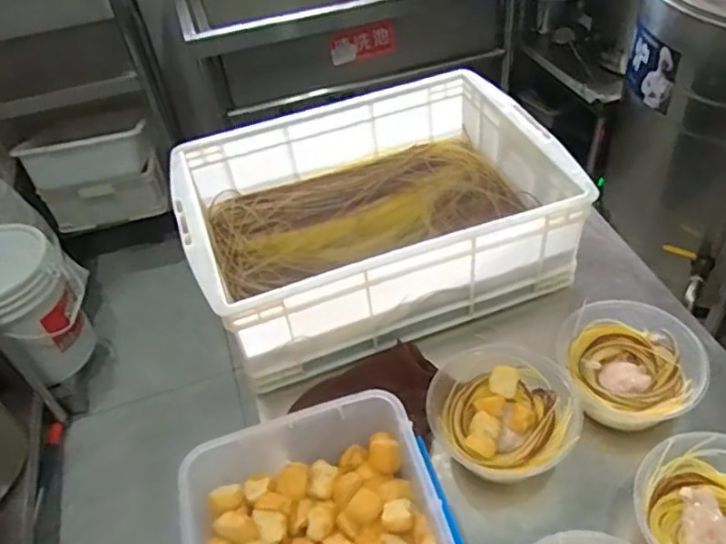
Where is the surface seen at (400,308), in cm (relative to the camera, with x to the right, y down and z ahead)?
(5.0, 4.8, 81.4)

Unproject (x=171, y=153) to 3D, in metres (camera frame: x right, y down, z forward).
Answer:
(-0.284, -0.176, 0.943)

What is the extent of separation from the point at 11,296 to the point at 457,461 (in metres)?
1.28

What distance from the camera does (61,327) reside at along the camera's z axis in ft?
5.52

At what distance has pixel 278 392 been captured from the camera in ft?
2.71

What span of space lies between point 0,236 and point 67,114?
48.8 cm

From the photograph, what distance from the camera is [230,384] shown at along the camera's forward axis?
71.99 inches

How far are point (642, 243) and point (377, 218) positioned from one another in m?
1.15

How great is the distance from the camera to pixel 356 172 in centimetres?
105.4

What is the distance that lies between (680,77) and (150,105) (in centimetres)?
158.5

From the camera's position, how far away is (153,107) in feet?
6.95

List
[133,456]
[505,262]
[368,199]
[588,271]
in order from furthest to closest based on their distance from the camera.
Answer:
[133,456] > [368,199] > [588,271] > [505,262]

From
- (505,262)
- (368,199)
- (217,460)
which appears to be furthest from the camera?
(368,199)

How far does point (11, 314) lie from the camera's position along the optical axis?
1.56 metres

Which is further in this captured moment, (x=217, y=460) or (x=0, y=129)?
(x=0, y=129)

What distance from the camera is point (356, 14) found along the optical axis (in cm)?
193.0

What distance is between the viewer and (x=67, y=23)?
218.4cm

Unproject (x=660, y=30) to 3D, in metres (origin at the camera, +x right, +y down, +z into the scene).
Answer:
(0.740, -0.602, 1.519)

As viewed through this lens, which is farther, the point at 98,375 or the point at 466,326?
the point at 98,375

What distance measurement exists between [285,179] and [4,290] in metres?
0.90

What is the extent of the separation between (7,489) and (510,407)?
1.24 m

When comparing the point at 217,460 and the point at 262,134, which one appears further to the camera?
the point at 262,134

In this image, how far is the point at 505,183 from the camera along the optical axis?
39.07 inches
